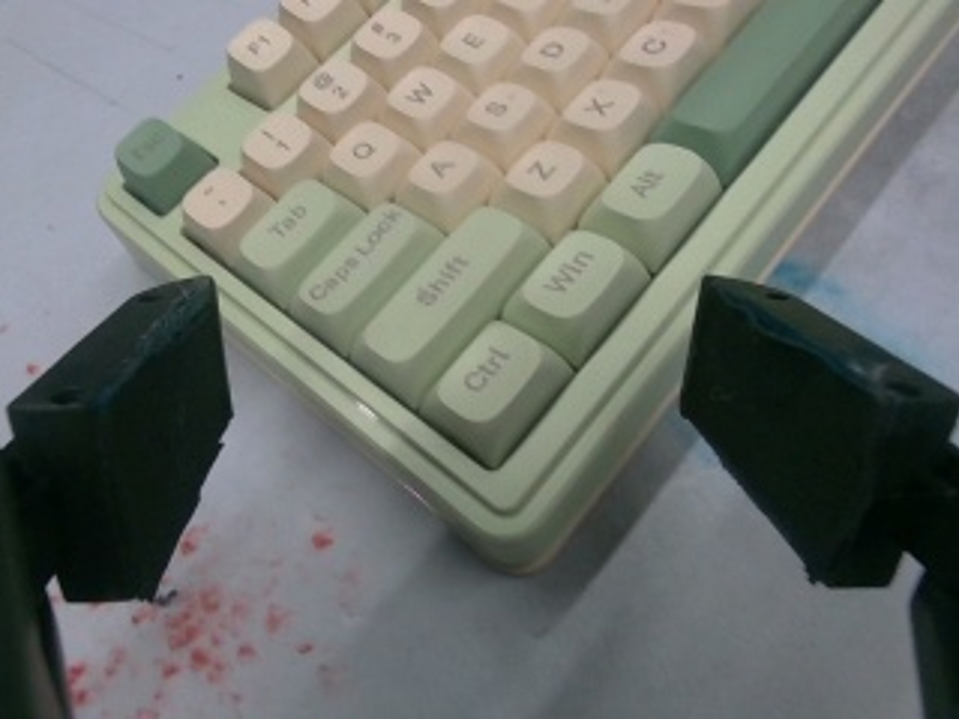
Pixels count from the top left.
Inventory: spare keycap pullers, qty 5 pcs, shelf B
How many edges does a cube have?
A cube has 12 edges.
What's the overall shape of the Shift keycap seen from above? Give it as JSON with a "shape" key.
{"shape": "rounded rectangle"}
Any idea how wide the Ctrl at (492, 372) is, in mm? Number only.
21
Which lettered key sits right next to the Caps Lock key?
The A key is right next to Caps Lock.
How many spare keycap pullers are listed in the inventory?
The inventory lists 5 pcs of spare keycap pullers.
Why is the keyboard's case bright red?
It isn't red, it's light green.
